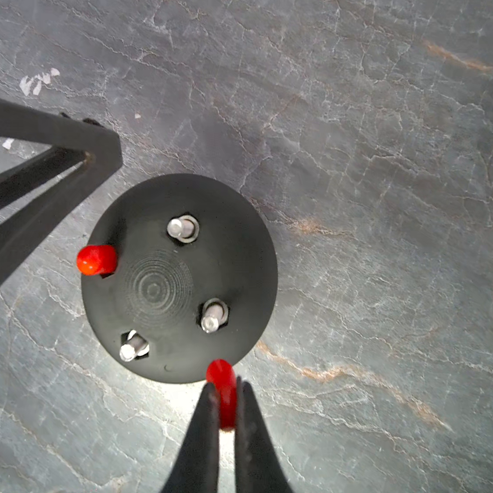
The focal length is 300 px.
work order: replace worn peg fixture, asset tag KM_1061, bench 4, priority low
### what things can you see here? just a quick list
black disc, metal pegs, red caps, black frame piece, gripper, grey stone-look surface

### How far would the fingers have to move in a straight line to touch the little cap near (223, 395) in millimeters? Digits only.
8

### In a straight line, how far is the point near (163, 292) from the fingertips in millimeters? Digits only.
54

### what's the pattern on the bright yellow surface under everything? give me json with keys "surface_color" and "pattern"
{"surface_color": "grey, not bright yellow", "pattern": "stone-like with pale and rusty veins"}

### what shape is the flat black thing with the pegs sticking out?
round, like a disc

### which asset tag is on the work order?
the asset tag is KM_1061.

